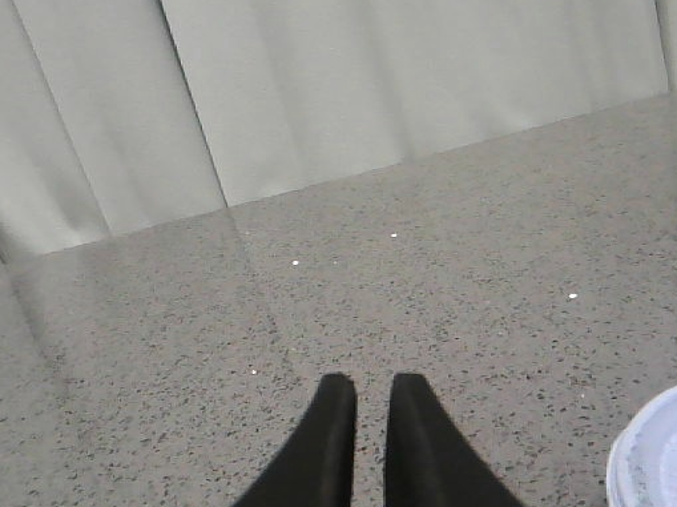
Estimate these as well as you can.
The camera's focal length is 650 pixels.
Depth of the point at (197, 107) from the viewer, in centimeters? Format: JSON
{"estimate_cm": 57.7}
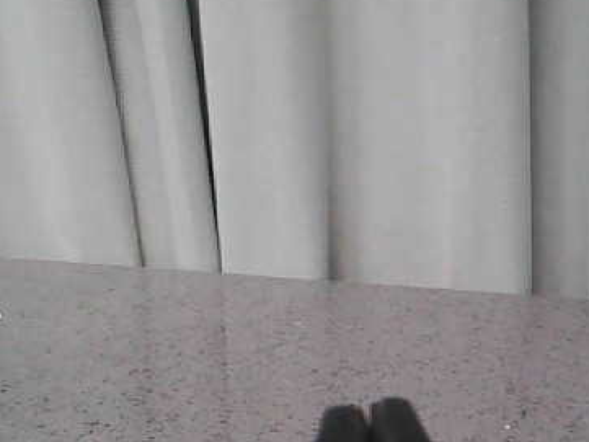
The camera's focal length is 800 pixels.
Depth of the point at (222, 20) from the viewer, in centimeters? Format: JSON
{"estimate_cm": 62.9}
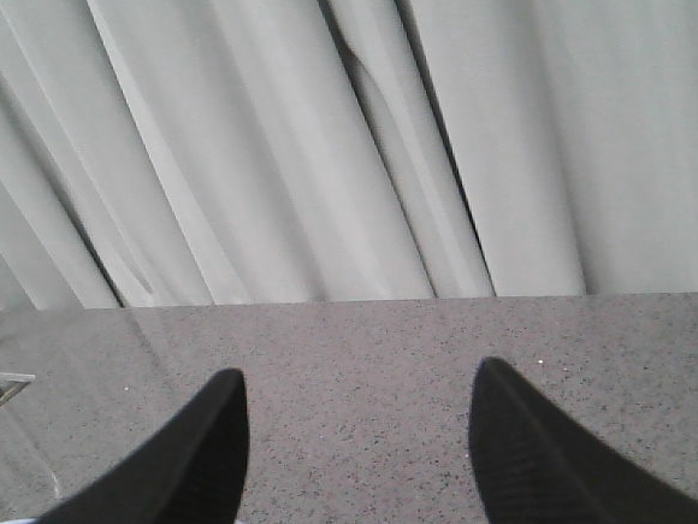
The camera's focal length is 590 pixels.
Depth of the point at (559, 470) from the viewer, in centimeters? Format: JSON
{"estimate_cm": 7.5}
